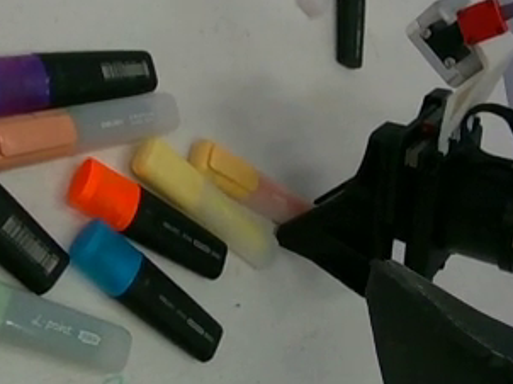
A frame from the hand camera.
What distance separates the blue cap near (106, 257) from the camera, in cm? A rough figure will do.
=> 32cm
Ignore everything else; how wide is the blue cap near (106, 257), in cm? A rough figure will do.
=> 3cm
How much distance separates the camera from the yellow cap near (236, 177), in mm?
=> 391mm
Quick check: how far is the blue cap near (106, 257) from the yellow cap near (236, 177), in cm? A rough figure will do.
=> 10cm
